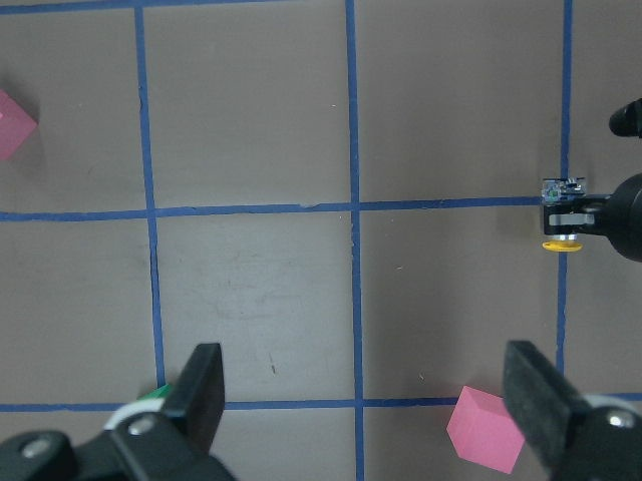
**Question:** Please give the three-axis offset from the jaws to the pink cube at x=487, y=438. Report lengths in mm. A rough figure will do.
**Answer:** right 151 mm, down 242 mm, forward 303 mm

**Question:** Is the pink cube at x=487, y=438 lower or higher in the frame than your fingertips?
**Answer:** lower

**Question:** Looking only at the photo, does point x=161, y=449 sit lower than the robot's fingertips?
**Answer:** yes

